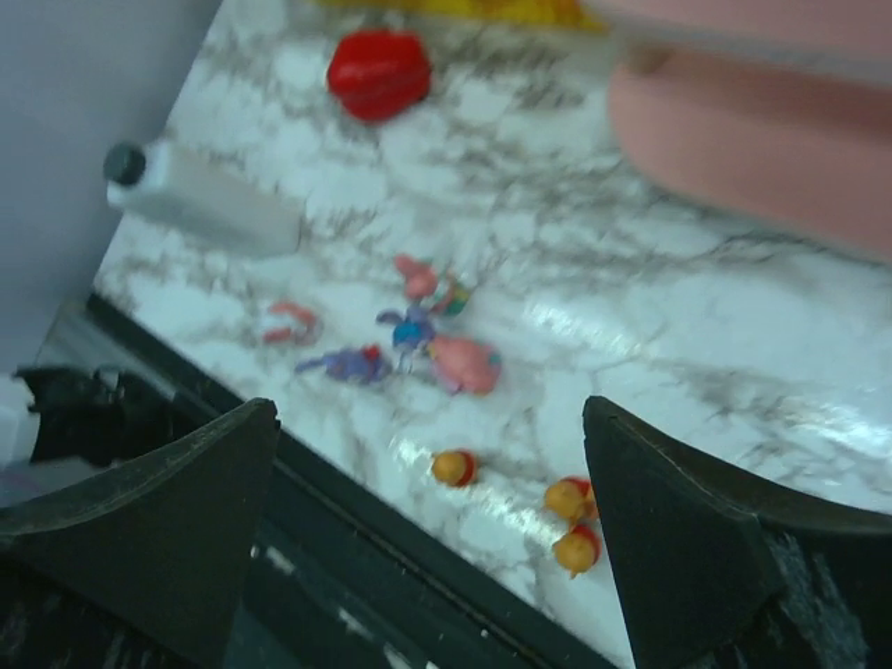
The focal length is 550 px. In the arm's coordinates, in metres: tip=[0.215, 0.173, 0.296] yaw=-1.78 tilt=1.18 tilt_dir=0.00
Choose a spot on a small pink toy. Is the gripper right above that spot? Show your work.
Small pink toy: at (466, 363)
Going straight down, the gripper lands at: (613, 453)
Gap right in the picture ≈ -0.092 m
Gap up in the picture ≈ 0.065 m
Picture right, in the arm's axes = (cos(yaw), sin(yaw)) = (cos(-1.78), sin(-1.78)) = (-0.208, -0.978)
Picture up, in the arm's axes = (-sin(yaw), cos(yaw)) = (0.978, -0.208)
Move = gap right · picture right + gap up · picture up = -0.092 · (-0.208, -0.978) + 0.065 · (0.978, -0.208) = (0.083, 0.076) m
Goal = tip + move = (0.215, 0.173) + (0.083, 0.076) = (0.298, 0.249) m
Length of the move = √(0.083² + 0.076²) = 0.113 m
Lined up (within 0.02 m)? 0.113 ≥ 0.02, so no
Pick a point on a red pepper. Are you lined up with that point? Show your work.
Red pepper: at (379, 70)
Going straight down, the gripper lands at: (613, 453)
Gap right in the picture ≈ -0.166 m
Gap up in the picture ≈ 0.341 m
Picture right, in the arm's axes = (cos(yaw), sin(yaw)) = (cos(-1.78), sin(-1.78)) = (-0.208, -0.978)
Picture up, in the arm's axes = (-sin(yaw), cos(yaw)) = (0.978, -0.208)
Move = gap right · picture right + gap up · picture up = -0.166 · (-0.208, -0.978) + 0.341 · (0.978, -0.208) = (0.368, 0.091) m
Goal = tip + move = (0.215, 0.173) + (0.368, 0.091) = (0.583, 0.264) m
Length of the move = √(0.368² + 0.091²) = 0.379 m
Lined up (within 0.02 m)? 0.379 ≥ 0.02, so no
